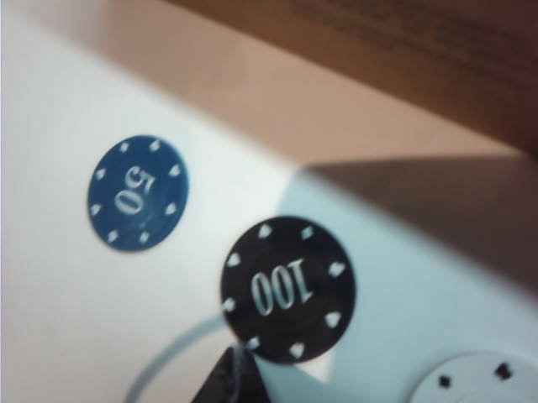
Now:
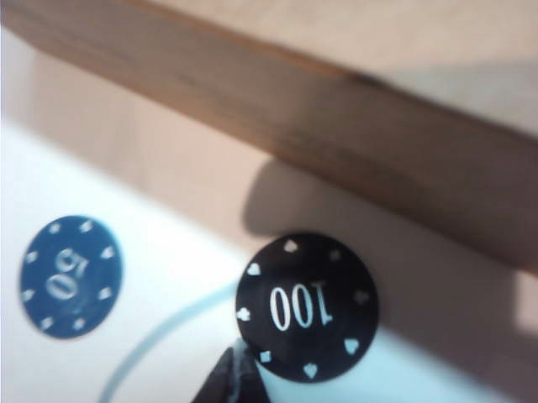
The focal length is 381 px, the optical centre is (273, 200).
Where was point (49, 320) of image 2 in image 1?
[114, 233]
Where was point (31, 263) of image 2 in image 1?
[100, 179]
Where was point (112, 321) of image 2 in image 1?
[176, 235]
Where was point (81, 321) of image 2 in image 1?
[146, 235]
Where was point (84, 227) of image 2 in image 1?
[153, 147]
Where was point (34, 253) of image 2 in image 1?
[103, 171]
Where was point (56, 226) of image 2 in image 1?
[125, 145]
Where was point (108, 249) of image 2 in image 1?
[175, 167]
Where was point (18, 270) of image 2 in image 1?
[87, 186]
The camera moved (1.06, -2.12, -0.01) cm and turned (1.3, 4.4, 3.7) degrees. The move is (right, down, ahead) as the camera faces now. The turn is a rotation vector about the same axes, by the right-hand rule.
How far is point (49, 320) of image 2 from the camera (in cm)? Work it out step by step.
In image 1: (114, 233)
Lens distortion: small
With the camera's turn undone = (114, 233) rotated by (-1.3, -4.4, -3.7) degrees = (81, 255)
Shift in y = 255 − 320 = -65 px
Pixels from centre = 255 − 200 = 55 px
Depth = (focal length × move down − pixels from centre × move ahead) / shift = (381 × (-2.12) − 55 × (-0.01)) / (-65) = (-807.72 − (-0.55)) / (-65) = -807.17 / (-65) = 12.4 cm
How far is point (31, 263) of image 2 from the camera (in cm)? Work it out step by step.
In image 1: (100, 179)
Lens distortion: small
With the camera's turn undone = (100, 179) rotated by (-1.3, -4.4, -3.7) degrees = (63, 200)
Shift in y = 200 − 263 = -63 px
Pixels from centre = 200 − 200 = 0 px
Depth = (focal length × move down − pixels from centre × move ahead) / shift = (381 × (-2.12) − 0 × (-0.01)) / (-63) = (-807.72 − 0) / (-63) = -807.72 / (-63) = 12.8 cm
